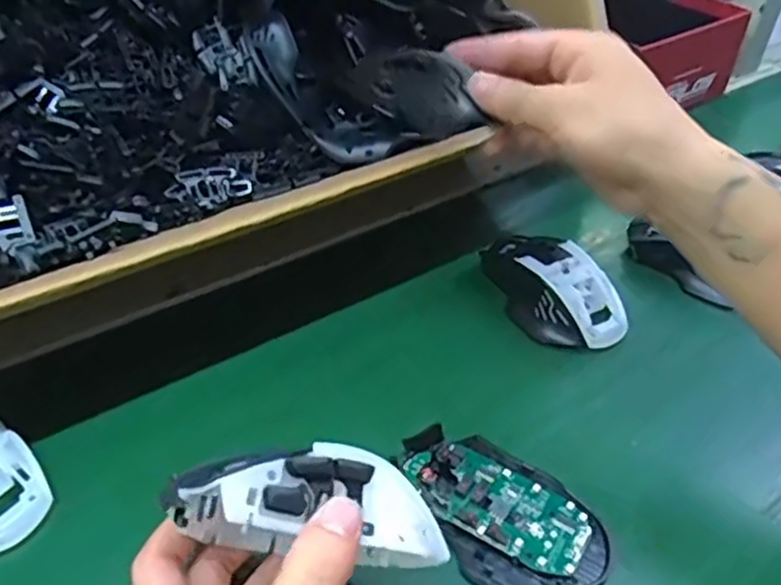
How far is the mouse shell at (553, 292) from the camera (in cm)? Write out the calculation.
Edge pixels: (480, 252), (624, 336)
True size: about 11.6 cm
Size in pixels = sqrt((624 - 480)^2 + (336 - 252)^2) = 167 px
Focal length: about 720 px
Distance = focal length * true size / size in pixels = 720 * 11.6 / 167 = 50.0 cm
